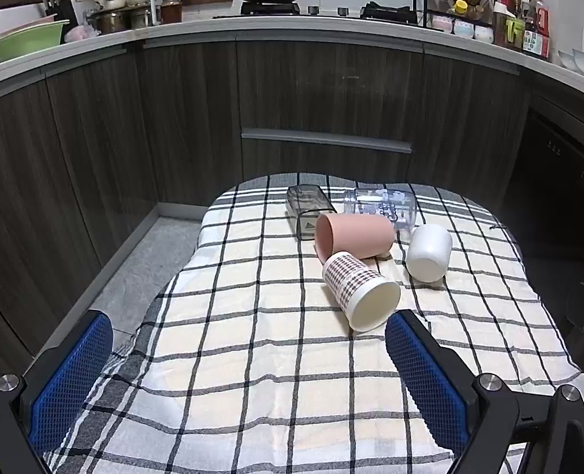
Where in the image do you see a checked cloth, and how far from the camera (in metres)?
(252, 391), 0.319 metres

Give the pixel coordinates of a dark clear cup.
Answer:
(308,210)

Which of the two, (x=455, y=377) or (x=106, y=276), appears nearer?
(x=455, y=377)

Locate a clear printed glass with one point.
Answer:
[382,206]

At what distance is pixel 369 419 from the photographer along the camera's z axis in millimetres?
296

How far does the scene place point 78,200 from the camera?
0.82 m

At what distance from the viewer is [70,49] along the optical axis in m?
0.62

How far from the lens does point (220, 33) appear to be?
2.911ft

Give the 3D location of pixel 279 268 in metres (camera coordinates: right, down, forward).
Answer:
(-0.018, 0.045, 0.478)

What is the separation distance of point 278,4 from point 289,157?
0.61m

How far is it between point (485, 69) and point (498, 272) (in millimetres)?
735

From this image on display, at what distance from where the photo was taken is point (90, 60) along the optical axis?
0.73 meters

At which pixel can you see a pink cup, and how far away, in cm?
[356,234], 45.9 cm

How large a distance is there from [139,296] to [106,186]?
0.39m

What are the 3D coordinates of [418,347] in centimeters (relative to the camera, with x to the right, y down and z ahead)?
(3.9, 3.4, 9.2)

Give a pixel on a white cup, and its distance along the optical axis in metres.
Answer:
(429, 253), 0.431 metres

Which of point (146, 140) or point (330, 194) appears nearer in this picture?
point (330, 194)

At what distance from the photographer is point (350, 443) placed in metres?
0.28

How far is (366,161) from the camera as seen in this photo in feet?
3.60

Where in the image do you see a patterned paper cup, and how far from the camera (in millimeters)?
[360,290], 365 millimeters

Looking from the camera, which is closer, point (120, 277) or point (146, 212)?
point (120, 277)

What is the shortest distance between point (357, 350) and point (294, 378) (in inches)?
3.20

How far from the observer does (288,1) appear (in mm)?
1035
